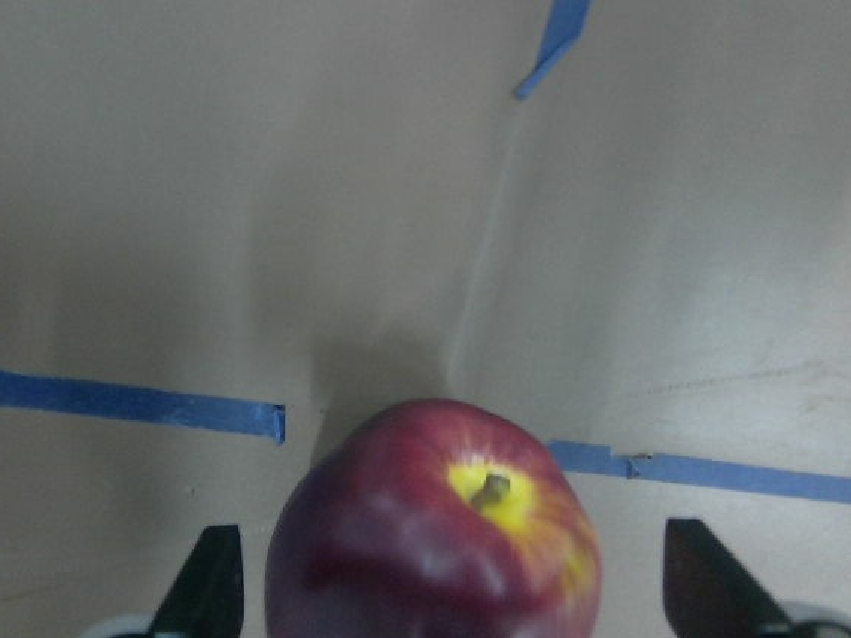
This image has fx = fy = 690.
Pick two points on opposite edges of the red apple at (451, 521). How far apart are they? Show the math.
Actual size ≈ 8.1 cm
Endpoints: (277, 521), (589, 521)
Apparent size = 589 - 277 = 312 px
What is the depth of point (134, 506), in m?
0.19
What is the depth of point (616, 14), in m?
0.18
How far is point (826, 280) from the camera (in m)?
0.22
